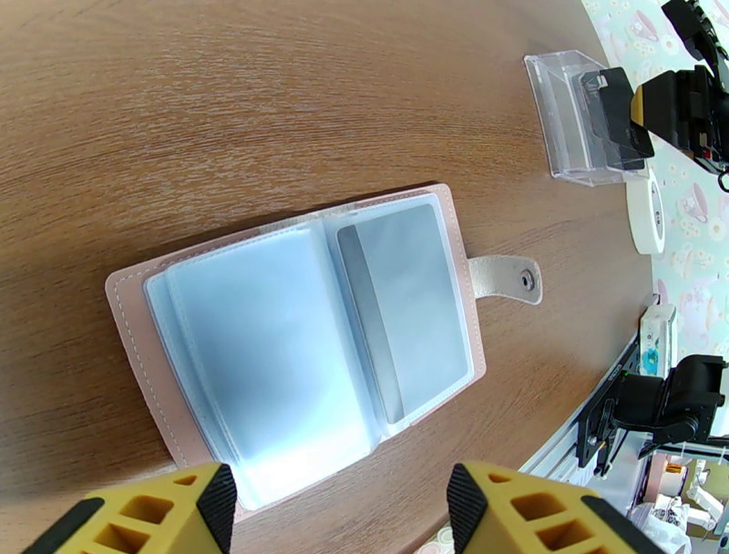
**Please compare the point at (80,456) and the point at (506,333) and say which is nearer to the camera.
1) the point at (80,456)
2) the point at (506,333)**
1)

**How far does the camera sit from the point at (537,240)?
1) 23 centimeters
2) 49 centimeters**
1)

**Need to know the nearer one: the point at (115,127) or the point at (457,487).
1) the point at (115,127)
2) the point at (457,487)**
2)

